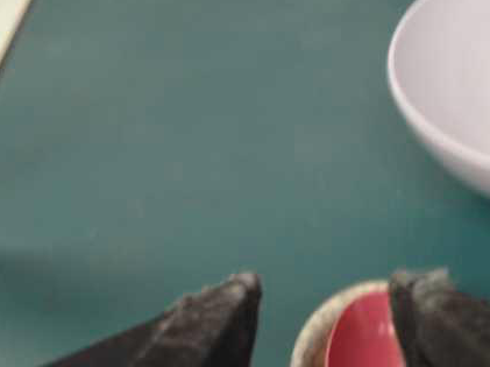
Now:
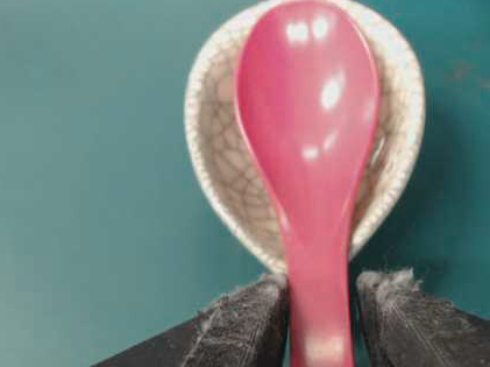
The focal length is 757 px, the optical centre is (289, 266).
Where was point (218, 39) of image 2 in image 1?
[316, 319]
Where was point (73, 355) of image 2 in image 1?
out of view
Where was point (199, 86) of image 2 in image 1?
[301, 361]
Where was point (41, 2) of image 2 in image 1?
[184, 268]
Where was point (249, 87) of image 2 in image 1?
[339, 363]
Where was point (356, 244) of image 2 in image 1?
out of view
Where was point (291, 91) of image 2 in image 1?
[371, 366]
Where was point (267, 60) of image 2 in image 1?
[352, 340]
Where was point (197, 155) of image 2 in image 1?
out of view
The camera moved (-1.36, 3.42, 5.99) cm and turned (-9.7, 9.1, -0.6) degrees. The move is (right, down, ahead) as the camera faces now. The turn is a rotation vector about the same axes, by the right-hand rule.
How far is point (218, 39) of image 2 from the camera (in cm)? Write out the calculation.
In image 1: (316, 319)
Lens distortion: small
Corrected for the turn = (316, 319) rotated by (9.7, -9.1, 0.6) degrees = (195, 190)
Shift in y = 190 − 39 = 151 px
Pixels from centre = 190 − 266 = -76 px
Depth = (focal length × move down − pixels from centre × move ahead) / shift = (757 × 3.42 − (-76) × 5.99) / 151 = (2588.94 − (-455.24)) / 151 = 3044.18 / 151 = 20.2 cm
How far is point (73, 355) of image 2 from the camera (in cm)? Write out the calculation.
In image 1: out of view, so can't triangulate
Depth ≈ 18.8 cm
